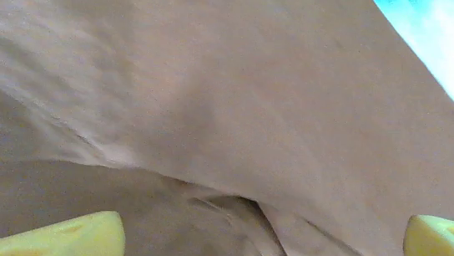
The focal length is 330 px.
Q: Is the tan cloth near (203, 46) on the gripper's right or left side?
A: Left.
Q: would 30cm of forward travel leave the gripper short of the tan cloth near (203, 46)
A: No.
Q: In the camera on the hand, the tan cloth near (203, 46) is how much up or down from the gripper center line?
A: Up by 1.4cm.
